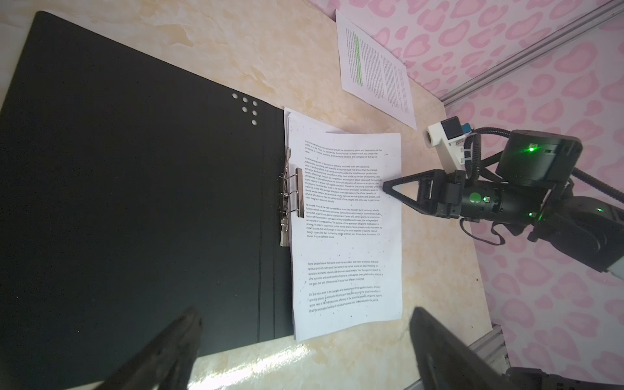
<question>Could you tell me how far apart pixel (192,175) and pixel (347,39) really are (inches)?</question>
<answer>I get 18.8 in.</answer>
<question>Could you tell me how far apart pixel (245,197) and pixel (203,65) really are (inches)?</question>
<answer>I get 6.9 in.</answer>
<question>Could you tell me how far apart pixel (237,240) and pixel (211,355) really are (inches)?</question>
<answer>I get 4.4 in.</answer>
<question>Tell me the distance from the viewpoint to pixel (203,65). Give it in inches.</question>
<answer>I'd say 11.5 in.</answer>
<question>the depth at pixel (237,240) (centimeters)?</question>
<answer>26.6 cm from the camera.</answer>
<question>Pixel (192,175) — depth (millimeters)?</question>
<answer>It's roughly 252 mm from the lens.</answer>
